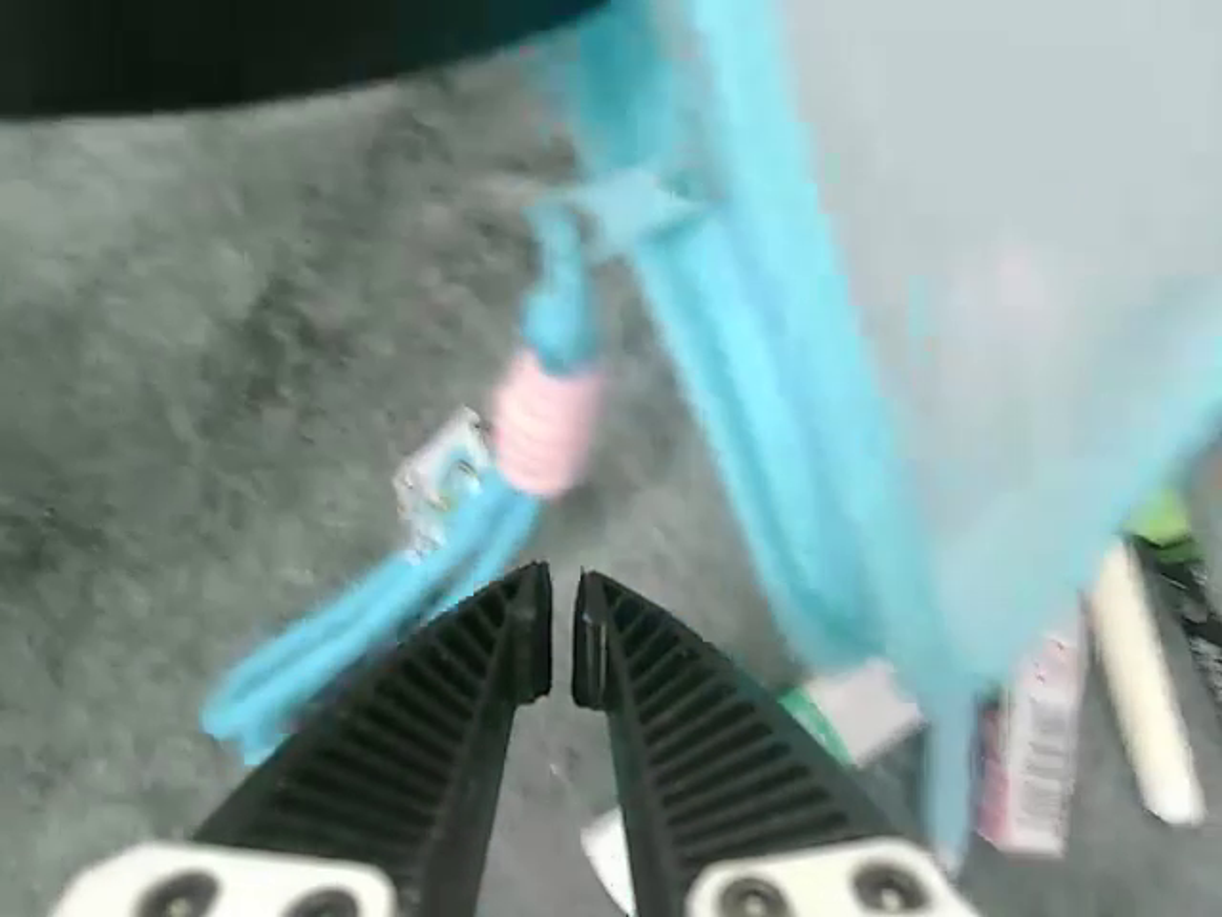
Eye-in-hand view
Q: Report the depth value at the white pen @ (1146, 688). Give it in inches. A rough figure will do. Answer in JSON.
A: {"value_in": 8}
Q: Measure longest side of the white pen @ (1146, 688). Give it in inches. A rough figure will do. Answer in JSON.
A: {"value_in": 3}
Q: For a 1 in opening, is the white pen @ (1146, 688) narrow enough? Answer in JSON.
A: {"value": true}
